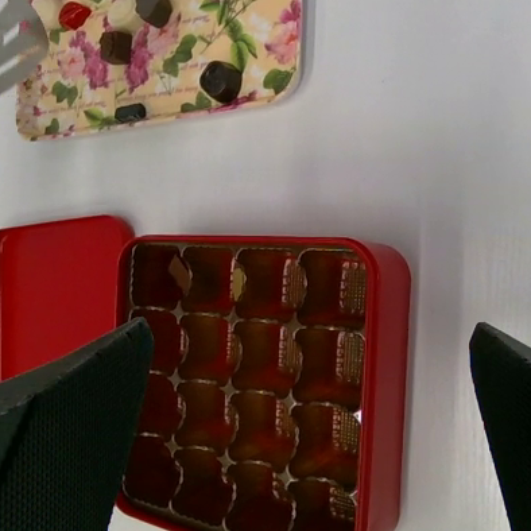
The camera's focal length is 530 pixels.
To push the chocolate seen at (223,77) away from the gripper, which side of it should your hand go on, right or left, as seen from the camera?

right

If a box is put right beside the chocolate seen at (223,77) on its left-hand side in the picture, is it horizontally closer to the red sweet seen at (76,14) than the chocolate seen at (223,77) is?

yes

